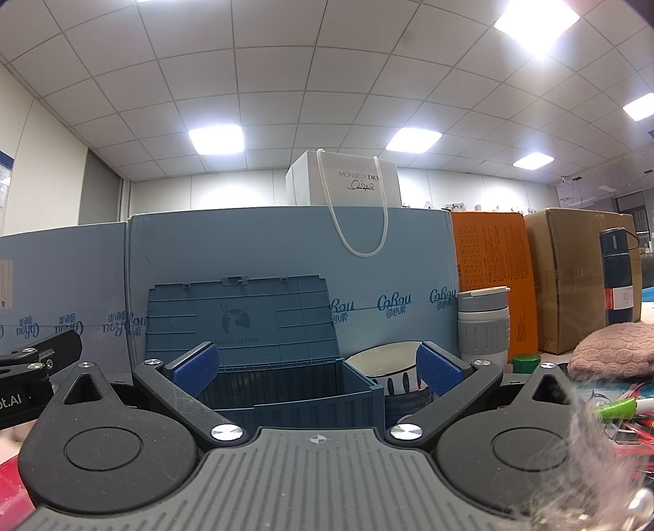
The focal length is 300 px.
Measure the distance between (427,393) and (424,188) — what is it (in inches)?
176.33

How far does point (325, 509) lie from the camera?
1.45 inches

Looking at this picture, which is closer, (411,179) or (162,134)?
(162,134)

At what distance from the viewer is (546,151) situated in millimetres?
3296

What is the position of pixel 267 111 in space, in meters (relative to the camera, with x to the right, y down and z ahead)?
(-0.463, -1.557, 2.666)

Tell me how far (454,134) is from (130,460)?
3.98 meters

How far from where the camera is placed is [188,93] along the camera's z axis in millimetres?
2168

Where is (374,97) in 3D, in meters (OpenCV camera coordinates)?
(0.555, -1.640, 2.501)

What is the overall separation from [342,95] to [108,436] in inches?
116.81

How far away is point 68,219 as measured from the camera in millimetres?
2294

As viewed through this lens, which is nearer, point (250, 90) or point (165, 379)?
point (165, 379)

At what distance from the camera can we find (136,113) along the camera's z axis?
88.56 inches

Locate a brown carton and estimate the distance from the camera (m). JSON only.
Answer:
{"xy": [572, 278], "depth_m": 0.425}

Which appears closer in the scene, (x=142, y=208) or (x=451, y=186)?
(x=142, y=208)

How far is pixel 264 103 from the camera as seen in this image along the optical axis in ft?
8.26

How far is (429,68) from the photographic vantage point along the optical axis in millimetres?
2015

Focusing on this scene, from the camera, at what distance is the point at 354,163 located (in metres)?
0.43

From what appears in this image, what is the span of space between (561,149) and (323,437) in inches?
200.44
